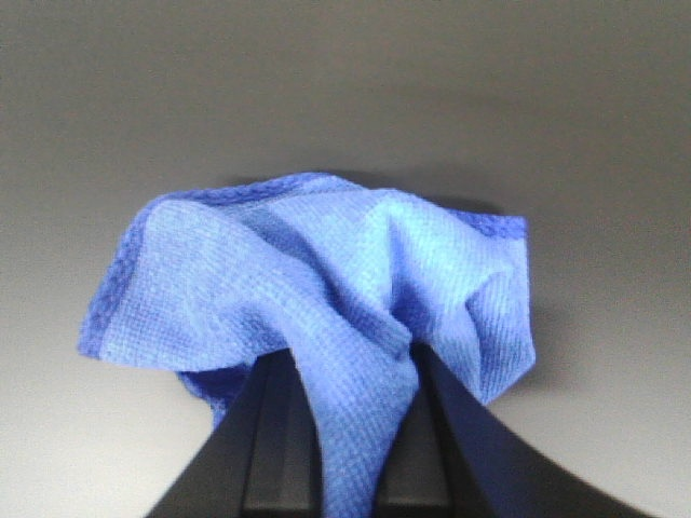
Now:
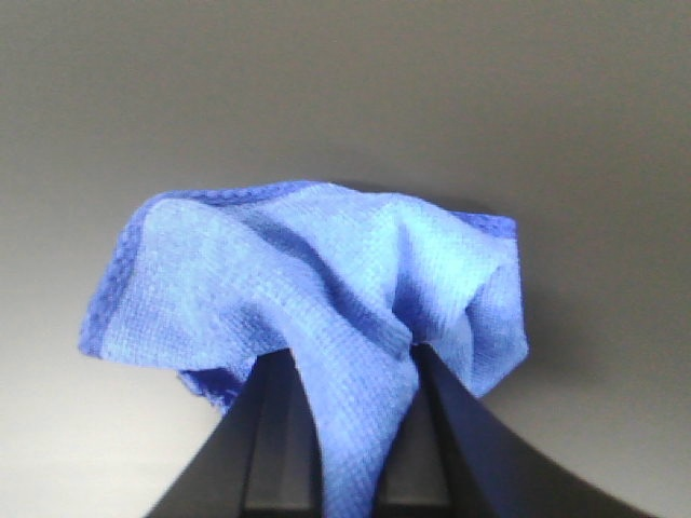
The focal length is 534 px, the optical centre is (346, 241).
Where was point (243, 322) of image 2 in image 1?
moved
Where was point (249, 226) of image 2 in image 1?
moved
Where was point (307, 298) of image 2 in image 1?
moved
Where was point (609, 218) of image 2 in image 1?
[281, 106]
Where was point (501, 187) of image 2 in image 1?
[172, 94]
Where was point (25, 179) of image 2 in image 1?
out of view
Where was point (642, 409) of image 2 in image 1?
hidden
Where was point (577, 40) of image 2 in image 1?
out of view
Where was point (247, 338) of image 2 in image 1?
moved
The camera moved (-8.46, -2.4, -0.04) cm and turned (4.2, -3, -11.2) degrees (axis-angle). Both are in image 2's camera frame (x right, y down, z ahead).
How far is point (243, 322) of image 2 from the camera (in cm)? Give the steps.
In image 1: it moved, so can't triangulate
Depth ≈ 10.5 cm
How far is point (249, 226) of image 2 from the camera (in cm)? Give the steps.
In image 1: it moved, so can't triangulate
Depth ≈ 11.6 cm
